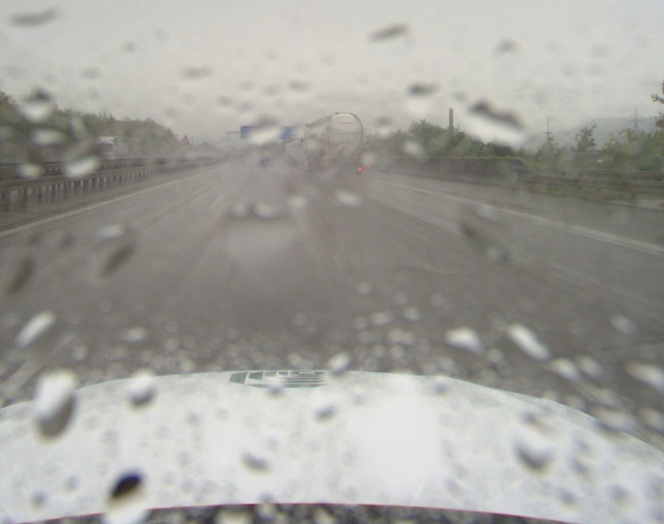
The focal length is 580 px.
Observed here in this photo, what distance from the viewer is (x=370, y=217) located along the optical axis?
104 feet

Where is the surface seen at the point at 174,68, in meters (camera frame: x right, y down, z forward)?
(-16.10, -19.43, 55.63)

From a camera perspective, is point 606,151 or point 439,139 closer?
point 606,151

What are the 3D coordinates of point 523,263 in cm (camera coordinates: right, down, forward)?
(250, -5, 823)

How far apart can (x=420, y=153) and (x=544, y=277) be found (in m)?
52.3

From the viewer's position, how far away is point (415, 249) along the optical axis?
942 cm

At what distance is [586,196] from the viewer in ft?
58.6

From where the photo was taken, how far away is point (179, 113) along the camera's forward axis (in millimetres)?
57051

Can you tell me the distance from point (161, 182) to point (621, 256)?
54300mm

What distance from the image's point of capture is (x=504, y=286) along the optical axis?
688 cm

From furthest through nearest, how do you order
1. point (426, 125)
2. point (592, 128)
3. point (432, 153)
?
point (426, 125)
point (432, 153)
point (592, 128)

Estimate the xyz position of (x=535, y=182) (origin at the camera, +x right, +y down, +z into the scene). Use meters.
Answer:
(7.22, -2.97, 21.70)

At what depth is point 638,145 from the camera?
30.9 m

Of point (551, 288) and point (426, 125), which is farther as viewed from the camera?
point (426, 125)

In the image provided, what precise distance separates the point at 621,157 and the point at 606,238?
25912 millimetres

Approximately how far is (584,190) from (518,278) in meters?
12.8

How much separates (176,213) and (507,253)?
175 feet

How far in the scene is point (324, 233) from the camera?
31.8m

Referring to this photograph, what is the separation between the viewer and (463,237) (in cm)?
1062

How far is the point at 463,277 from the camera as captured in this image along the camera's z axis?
7302mm

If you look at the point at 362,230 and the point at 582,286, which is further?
the point at 362,230

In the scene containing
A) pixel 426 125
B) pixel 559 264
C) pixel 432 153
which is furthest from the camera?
pixel 426 125

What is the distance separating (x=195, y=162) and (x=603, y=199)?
156ft
